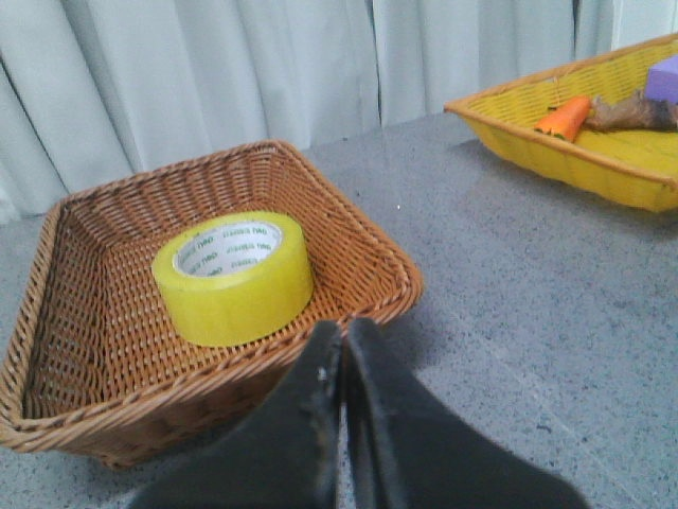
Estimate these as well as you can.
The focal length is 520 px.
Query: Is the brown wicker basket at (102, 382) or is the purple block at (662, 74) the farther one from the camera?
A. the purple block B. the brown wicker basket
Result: A. the purple block
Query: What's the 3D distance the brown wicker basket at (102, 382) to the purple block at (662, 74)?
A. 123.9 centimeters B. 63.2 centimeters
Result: B. 63.2 centimeters
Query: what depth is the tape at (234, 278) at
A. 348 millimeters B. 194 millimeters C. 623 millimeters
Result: A. 348 millimeters
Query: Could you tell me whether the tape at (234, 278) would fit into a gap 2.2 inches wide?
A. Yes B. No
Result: B. No
